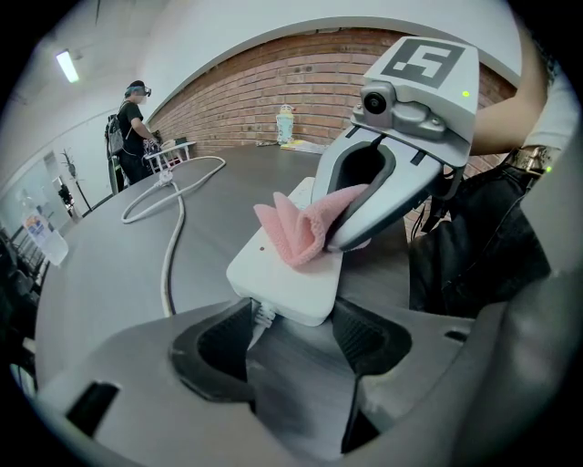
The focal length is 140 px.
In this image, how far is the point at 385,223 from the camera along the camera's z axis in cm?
10.1

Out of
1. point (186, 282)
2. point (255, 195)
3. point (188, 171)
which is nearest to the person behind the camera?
point (186, 282)

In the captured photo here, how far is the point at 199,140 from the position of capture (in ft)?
4.19

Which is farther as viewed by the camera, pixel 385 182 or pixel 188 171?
pixel 188 171

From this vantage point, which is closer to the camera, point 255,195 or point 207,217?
point 207,217

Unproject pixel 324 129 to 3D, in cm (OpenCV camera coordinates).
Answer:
(18.2, -57.6, 65.4)

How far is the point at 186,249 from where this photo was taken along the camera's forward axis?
0.479ft

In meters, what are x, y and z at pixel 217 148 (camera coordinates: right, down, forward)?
(-0.770, -0.863, 1.187)

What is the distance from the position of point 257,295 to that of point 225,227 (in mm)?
123

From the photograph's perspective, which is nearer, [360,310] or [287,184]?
[360,310]

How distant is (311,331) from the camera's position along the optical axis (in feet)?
0.30

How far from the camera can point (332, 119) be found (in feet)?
1.98

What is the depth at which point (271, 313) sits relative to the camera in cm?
9.2

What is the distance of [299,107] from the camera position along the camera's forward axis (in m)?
0.64

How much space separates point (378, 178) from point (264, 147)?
730 mm

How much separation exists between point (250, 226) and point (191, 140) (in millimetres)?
2077

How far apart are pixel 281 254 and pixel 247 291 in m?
0.04

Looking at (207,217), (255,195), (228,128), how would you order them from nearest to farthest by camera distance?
1. (207,217)
2. (255,195)
3. (228,128)

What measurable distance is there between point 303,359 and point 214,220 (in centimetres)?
20.0

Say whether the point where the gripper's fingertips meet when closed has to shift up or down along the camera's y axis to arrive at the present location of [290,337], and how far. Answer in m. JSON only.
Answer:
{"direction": "down", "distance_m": 0.027}

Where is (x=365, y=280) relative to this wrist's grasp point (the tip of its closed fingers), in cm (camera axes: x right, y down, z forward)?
(6.8, -0.3, 1.8)

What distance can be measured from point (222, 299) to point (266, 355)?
5.9cm

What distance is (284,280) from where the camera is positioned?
9.6 cm

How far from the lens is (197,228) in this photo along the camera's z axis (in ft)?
0.57

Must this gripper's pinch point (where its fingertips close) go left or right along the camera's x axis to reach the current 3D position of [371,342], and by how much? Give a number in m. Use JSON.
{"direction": "right", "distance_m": 0.020}

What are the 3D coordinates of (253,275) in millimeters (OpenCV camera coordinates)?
(-28, 32, 97)

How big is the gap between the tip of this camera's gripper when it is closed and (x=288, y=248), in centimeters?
4.1
